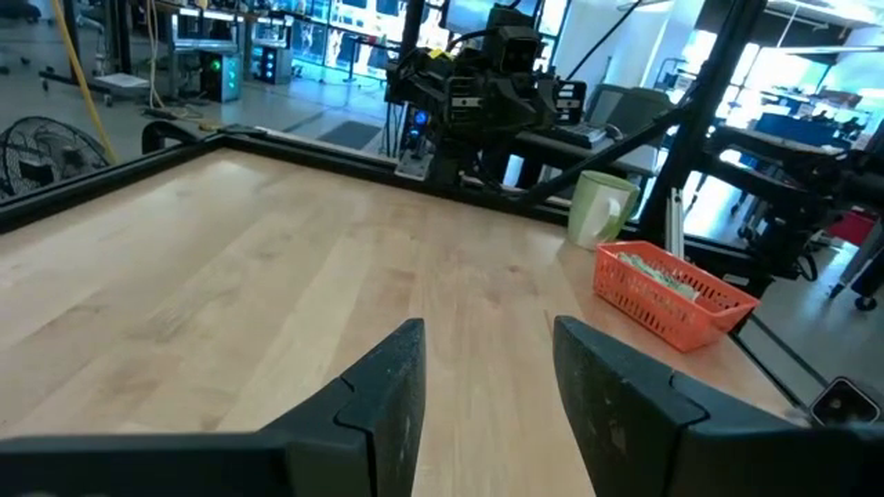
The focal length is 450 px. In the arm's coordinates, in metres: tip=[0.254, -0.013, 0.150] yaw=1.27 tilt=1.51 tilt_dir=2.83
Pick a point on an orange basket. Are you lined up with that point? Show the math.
Orange basket: at (688, 323)
Going straight down, the gripper lands: below the picture
Gap right in the picture ~ 0.266 m
Gap up in the picture ~ 0.286 m
Picture right, in the arm's axes = (cos(yaw), sin(yaw)) = (cos(1.27), sin(1.27)) = (0.296, 0.955)
Picture up, in the arm's axes = (-sin(yaw), cos(yaw)) = (-0.955, 0.296)
Move = gap right * picture right + gap up * picture up = 0.266 * (0.296, 0.955) + 0.286 * (-0.955, 0.296) = (-0.194, 0.339) m
Goal = tip + move = (0.254, -0.013) + (-0.194, 0.339) = (0.060, 0.326) m
Distance to move = sqrt((-0.194)**2 + 0.339**2) = 0.391 m
Lined up (within 0.02 m)? 0.391 >= 0.02, so no
